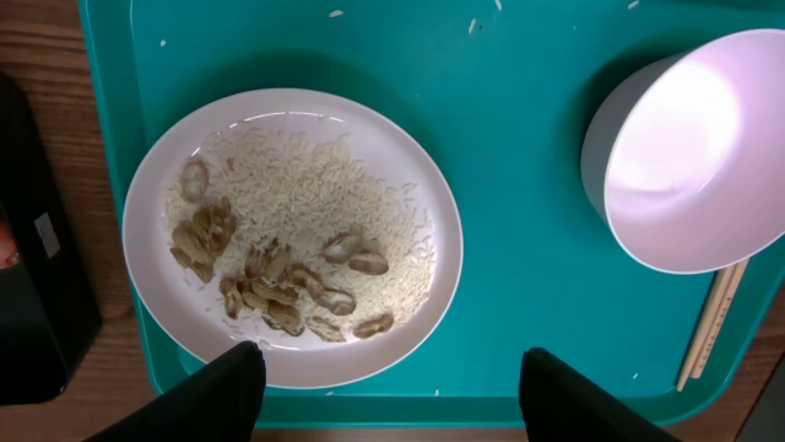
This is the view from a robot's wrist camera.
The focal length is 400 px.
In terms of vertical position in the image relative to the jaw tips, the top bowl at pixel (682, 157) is further up.
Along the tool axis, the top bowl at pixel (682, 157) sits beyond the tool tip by 6.2 in.
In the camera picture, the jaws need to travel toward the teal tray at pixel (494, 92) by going up.
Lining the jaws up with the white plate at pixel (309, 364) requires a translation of 2.2 in left and 5.0 in down.
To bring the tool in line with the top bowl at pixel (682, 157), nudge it right.
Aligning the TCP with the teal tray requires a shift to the right.
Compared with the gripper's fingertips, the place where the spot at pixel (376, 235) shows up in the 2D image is higher.
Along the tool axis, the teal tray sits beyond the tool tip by 6.1 in.
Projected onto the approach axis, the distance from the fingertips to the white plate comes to 4.9 in.
